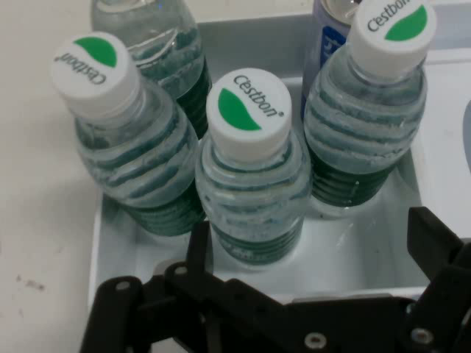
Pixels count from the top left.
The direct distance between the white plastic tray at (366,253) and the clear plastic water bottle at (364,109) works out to 15.5 cm.
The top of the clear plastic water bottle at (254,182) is 19.0 cm above the table.
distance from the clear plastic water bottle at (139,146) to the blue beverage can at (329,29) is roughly 12.8 cm
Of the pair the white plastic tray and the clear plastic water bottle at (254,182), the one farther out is the white plastic tray.
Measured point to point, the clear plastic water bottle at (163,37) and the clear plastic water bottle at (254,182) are 10.0 cm apart.
